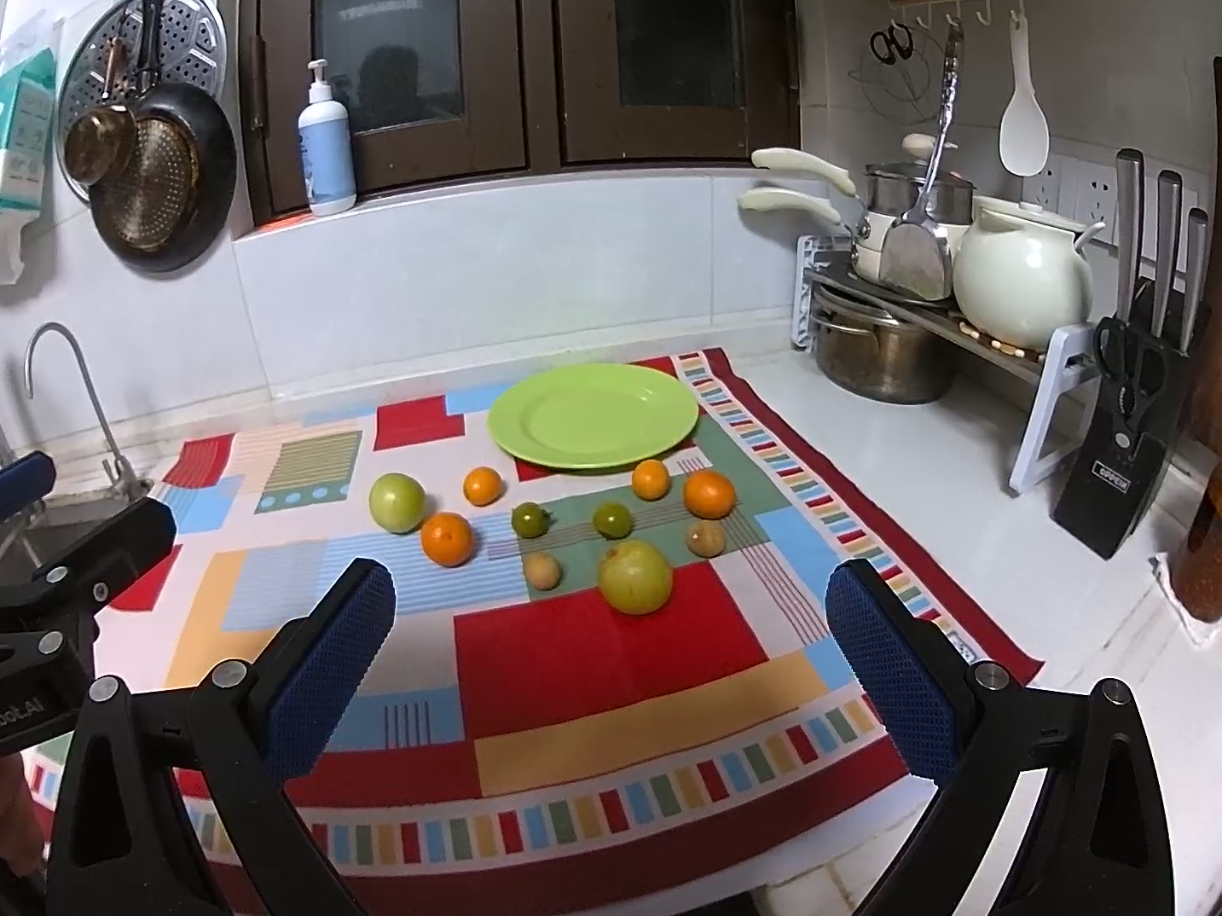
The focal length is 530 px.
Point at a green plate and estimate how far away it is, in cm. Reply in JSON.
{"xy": [571, 416], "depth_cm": 56.9}
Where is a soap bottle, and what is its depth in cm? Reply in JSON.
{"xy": [326, 139], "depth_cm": 46.7}
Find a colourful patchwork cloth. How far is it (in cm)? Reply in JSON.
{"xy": [529, 756], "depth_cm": 23.8}
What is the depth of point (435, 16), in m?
0.492
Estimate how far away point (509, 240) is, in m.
0.578
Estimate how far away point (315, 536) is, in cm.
40.3
